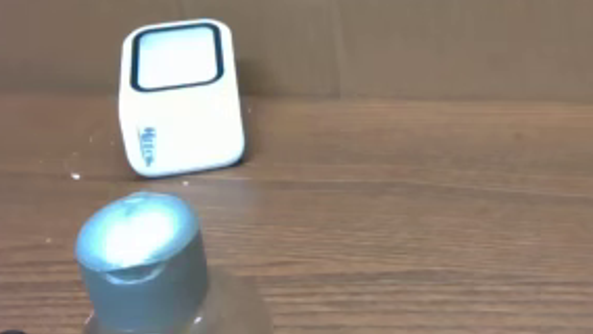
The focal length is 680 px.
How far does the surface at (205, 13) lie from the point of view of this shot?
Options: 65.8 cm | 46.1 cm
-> 65.8 cm
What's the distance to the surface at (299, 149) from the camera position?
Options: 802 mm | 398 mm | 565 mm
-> 565 mm
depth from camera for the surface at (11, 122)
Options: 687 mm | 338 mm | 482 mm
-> 687 mm
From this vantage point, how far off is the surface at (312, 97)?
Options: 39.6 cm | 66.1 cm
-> 66.1 cm
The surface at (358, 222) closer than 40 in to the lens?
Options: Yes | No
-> Yes
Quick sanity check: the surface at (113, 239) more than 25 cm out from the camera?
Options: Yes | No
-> No
